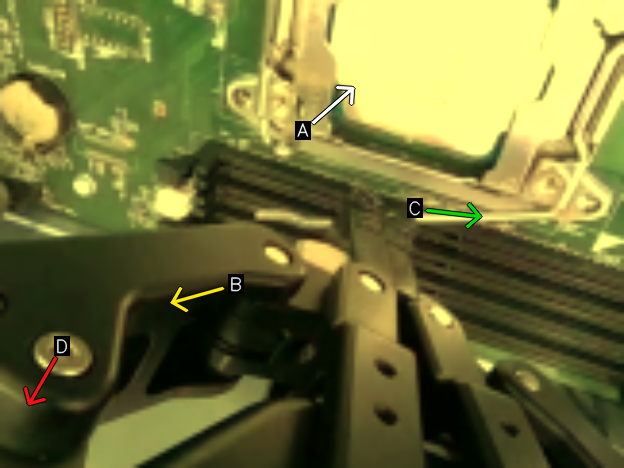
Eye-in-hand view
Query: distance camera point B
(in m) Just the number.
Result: 0.092
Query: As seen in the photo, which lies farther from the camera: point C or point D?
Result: point C
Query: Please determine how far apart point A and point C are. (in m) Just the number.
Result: 0.048
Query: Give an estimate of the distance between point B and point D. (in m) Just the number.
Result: 0.030
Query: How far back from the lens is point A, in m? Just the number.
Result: 0.155
